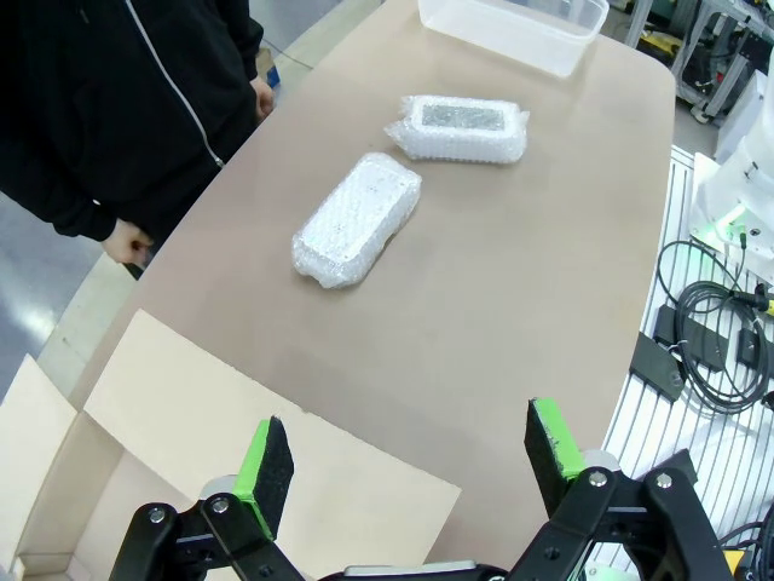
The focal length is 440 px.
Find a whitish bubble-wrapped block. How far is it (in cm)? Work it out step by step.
Location: (336, 247)
Opposite edges: (327, 199), (385, 243)
Size in the image = sqrt((385 - 327)^2 + (243 - 199)^2) = 73 px
True size: about 8.4 cm
Depth = focal length * true size / size in the image = 440 * 8.4 / 73 = 50.6 cm
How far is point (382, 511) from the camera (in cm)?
31.1
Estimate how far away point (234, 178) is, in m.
0.58
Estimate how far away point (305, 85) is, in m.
0.65
